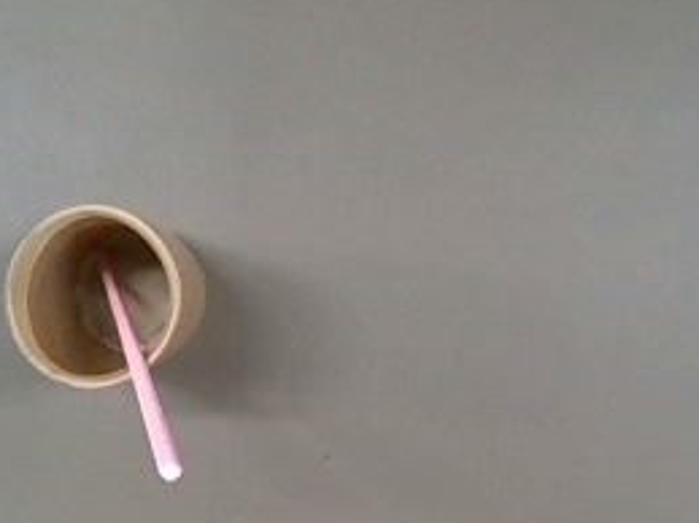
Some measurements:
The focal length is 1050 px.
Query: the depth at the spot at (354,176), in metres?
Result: around 0.604 m
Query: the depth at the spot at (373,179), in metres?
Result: around 0.604 m
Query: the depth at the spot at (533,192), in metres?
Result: around 0.607 m
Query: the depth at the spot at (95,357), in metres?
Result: around 0.540 m
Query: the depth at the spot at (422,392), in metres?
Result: around 0.603 m
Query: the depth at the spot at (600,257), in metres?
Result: around 0.608 m
